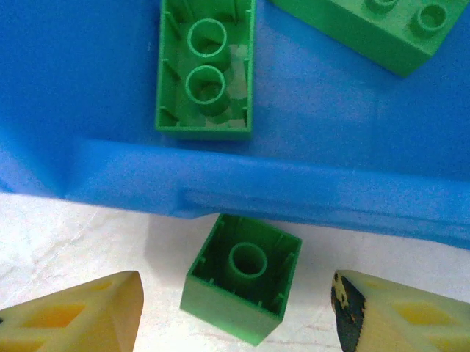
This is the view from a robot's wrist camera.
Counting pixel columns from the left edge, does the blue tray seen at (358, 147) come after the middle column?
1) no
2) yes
2

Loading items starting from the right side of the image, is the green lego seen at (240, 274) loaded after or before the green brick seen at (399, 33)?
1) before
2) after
2

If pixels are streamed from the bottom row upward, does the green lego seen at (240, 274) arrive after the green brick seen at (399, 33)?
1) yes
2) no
2

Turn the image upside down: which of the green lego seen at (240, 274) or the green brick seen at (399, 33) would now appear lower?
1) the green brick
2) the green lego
1

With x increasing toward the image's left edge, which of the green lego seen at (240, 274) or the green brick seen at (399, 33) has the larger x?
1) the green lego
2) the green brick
1

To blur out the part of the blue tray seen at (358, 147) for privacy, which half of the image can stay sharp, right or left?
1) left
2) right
1

